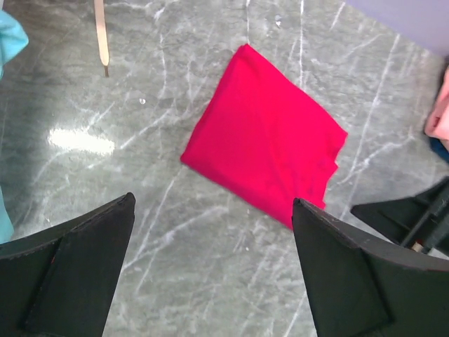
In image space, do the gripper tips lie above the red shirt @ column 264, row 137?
No.
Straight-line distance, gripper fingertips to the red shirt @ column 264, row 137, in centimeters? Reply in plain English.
Roughly 25.7 centimeters.
